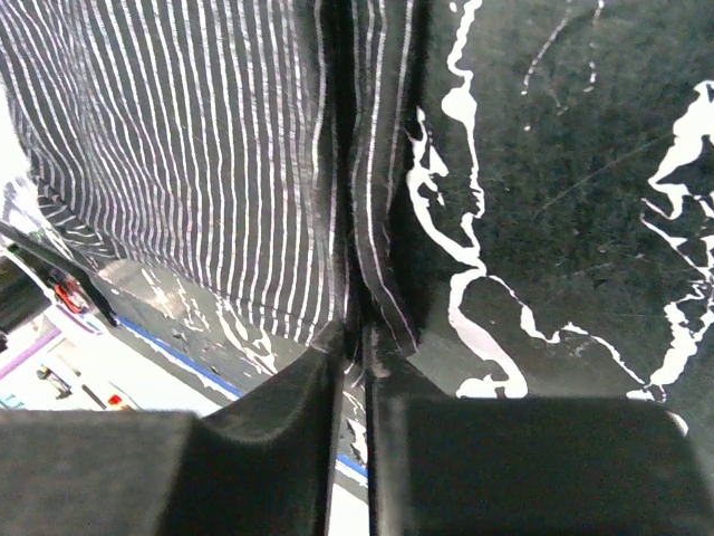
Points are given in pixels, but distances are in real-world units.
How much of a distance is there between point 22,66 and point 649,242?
200 mm

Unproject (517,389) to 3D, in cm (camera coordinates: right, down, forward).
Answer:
(4.8, 3.6, 14.2)

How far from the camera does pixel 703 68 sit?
0.066 m

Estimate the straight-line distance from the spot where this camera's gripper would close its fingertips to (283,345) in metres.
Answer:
0.091

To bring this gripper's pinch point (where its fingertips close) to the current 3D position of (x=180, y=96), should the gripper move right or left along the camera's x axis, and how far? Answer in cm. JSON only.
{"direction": "left", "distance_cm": 4.6}

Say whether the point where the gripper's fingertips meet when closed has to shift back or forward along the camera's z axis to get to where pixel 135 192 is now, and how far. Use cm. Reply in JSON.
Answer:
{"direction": "forward", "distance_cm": 3.4}

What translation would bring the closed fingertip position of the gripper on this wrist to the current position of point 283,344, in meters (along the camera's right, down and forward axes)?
(-0.033, 0.017, 0.082)

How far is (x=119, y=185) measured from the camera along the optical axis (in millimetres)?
188

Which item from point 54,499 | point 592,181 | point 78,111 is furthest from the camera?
point 78,111

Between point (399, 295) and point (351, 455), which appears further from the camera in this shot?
point (351, 455)

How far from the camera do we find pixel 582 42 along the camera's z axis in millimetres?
73

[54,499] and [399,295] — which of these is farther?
[399,295]

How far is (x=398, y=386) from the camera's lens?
90mm

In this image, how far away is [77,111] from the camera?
0.170 m

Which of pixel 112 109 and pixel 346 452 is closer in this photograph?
pixel 112 109

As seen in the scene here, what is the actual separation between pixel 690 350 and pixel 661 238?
0.094ft

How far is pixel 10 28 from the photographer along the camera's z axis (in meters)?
0.162

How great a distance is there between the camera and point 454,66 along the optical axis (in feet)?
0.291

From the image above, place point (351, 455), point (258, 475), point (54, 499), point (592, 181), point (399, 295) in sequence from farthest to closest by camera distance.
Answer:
point (351, 455) > point (399, 295) > point (592, 181) > point (258, 475) > point (54, 499)

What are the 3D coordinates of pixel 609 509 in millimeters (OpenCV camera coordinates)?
(16, 15, 29)

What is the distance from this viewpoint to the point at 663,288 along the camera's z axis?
0.300 ft

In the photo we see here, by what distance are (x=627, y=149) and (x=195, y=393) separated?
0.430 metres

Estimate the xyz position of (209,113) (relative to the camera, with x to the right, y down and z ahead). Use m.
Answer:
(-0.039, -0.041, 0.130)

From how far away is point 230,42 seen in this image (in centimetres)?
11.1

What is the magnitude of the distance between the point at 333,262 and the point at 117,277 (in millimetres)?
252

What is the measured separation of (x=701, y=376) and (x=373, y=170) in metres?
0.084

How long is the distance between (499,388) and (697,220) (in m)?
0.083
